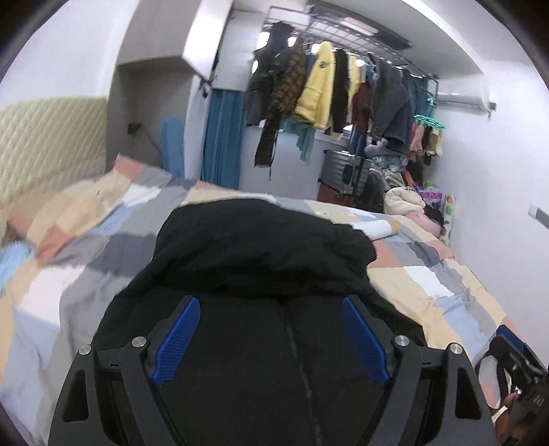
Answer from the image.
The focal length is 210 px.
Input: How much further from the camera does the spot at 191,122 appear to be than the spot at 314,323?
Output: Taking the spot at 314,323 as the reference, the spot at 191,122 is farther away by 1058mm.
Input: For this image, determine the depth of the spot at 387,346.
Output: By my estimate, the spot at 387,346 is 66mm from the camera.
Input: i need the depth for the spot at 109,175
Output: The spot at 109,175 appears at a camera distance of 690mm.
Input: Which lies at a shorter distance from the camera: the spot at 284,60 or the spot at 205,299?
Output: Depth-wise, of the spot at 284,60 and the spot at 205,299, the nearer is the spot at 205,299.
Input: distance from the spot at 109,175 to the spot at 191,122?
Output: The distance from the spot at 109,175 to the spot at 191,122 is 933mm.
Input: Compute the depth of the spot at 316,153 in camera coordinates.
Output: The spot at 316,153 sits 2350mm from the camera.
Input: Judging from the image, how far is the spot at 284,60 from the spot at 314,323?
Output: The actual distance between the spot at 284,60 and the spot at 314,323 is close to 1518mm.
